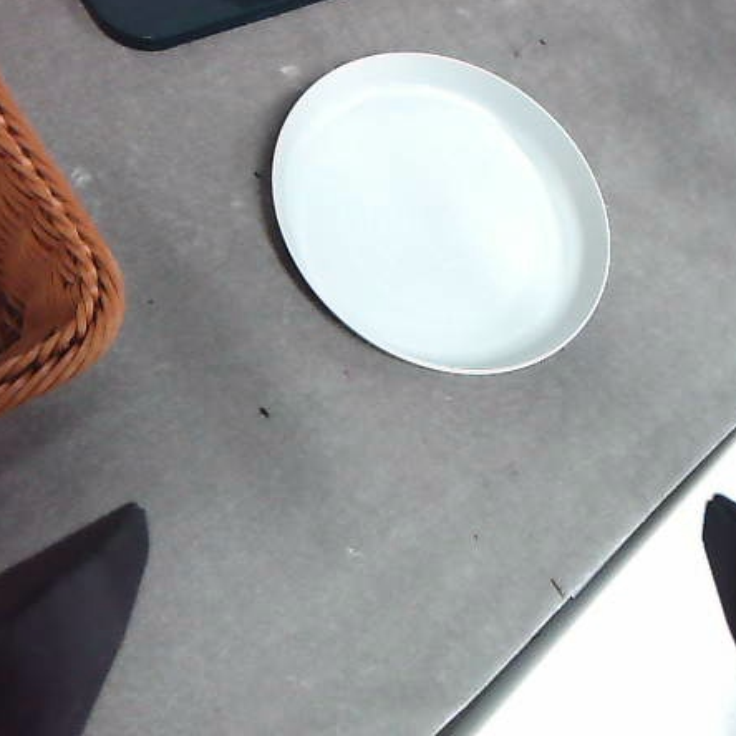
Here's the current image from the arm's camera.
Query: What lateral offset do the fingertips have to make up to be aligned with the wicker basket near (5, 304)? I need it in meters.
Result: About 0.17 meters left, I think.
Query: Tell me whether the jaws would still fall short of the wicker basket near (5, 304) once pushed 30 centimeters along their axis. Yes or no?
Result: No
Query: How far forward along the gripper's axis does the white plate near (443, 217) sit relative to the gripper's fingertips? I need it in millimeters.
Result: Around 297 millimeters to go.
